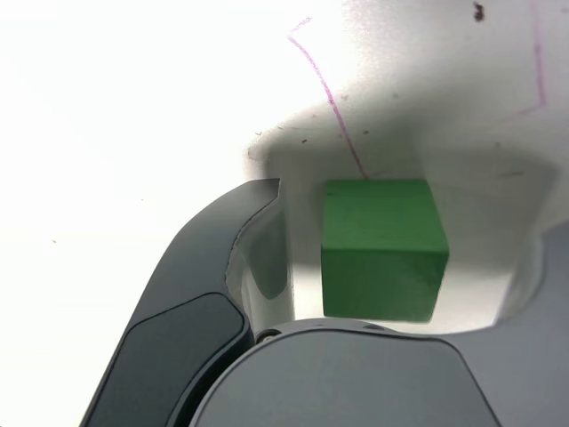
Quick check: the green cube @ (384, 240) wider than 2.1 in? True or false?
false

